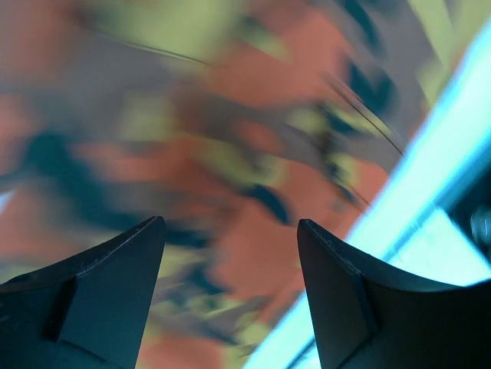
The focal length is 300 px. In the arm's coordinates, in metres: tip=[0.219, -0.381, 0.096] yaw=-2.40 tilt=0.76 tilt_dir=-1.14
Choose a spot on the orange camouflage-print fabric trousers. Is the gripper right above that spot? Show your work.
Orange camouflage-print fabric trousers: pixel (251, 138)
Spot straight below the gripper: (208, 197)
Error right in the picture ≈ 0.031 m
Error up in the picture ≈ 0.041 m
Picture right, in the arm's axes = (cos(yaw), sin(yaw)) = (cos(-2.40), sin(-2.40)) = (-0.737, -0.675)
Picture up, in the arm's axes = (-sin(yaw), cos(yaw)) = (0.675, -0.737)
Move = error right × picture right + error up × picture up = 0.031 × (-0.737, -0.675) + 0.041 × (0.675, -0.737) = (0.005, -0.051) m
New position = tip + move = (0.219, -0.381) + (0.005, -0.051) = (0.224, -0.432) m
Distance to move = √(0.005² + (-0.051)²) = 0.051 m
Lined up (within 0.02 m)? 0.051 ≥ 0.02, so no
